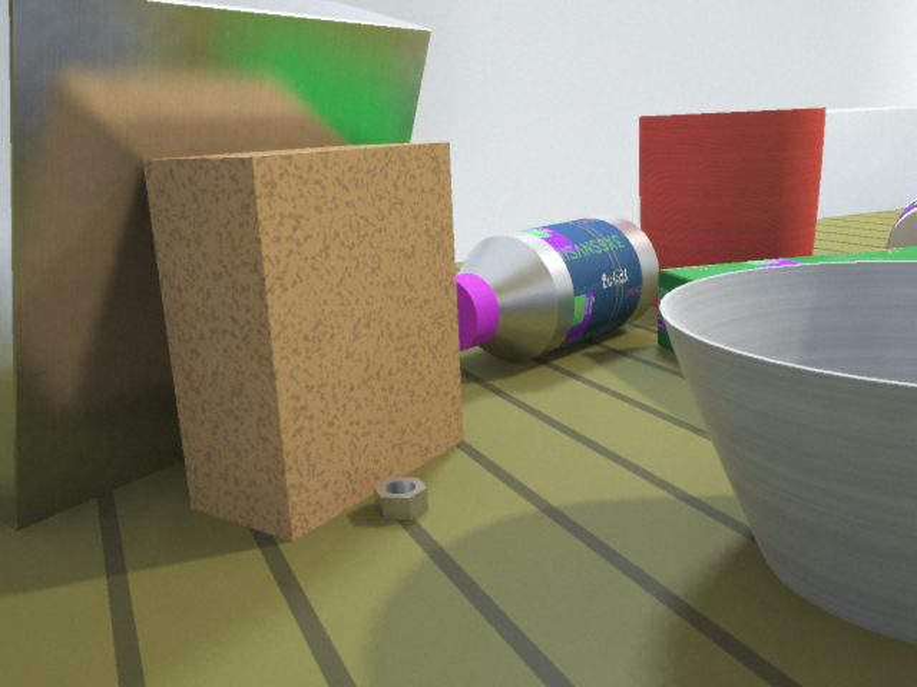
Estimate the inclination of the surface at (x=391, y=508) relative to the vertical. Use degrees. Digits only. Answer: 0
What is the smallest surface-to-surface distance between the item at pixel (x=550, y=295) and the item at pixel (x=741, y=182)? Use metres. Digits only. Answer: 0.042
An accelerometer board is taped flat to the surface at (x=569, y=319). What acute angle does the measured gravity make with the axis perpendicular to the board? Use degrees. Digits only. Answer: 74
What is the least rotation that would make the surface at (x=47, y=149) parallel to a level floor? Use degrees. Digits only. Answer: 72
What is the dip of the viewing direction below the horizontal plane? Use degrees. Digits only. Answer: 15
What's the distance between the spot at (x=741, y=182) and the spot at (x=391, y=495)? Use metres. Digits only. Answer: 0.269
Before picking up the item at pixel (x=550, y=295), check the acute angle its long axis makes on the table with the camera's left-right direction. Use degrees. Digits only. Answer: 47
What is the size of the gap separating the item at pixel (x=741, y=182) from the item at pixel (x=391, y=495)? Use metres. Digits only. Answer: 0.247
